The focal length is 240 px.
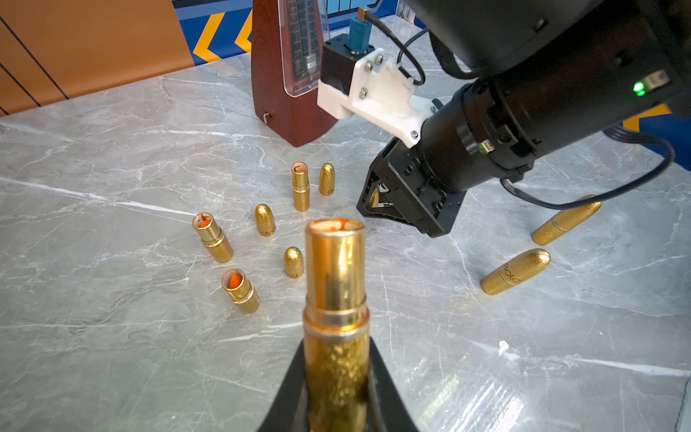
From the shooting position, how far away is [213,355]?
200 mm

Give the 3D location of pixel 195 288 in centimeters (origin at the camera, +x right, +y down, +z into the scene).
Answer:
(-13.3, 6.8, 22.8)

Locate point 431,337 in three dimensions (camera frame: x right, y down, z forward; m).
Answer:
(0.085, 0.108, 0.220)

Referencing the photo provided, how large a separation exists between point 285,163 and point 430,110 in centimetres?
19.7

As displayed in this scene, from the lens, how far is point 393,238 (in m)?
0.273

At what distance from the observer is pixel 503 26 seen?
9.7 centimetres

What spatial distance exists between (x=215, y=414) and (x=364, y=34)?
0.280 m

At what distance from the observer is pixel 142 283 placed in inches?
8.90

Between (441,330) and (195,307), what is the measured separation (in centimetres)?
22.5

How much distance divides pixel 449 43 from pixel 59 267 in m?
0.358

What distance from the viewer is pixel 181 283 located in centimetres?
22.9

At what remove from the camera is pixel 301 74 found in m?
0.295

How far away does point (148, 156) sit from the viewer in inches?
12.29

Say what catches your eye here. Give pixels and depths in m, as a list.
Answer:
- uncapped lipstick [335, 276]: 0.061 m

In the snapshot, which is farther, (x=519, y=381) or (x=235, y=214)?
(x=235, y=214)

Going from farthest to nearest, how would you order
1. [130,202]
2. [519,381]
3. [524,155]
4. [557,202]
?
[557,202] → [130,202] → [519,381] → [524,155]

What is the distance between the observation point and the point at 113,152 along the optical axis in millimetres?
312
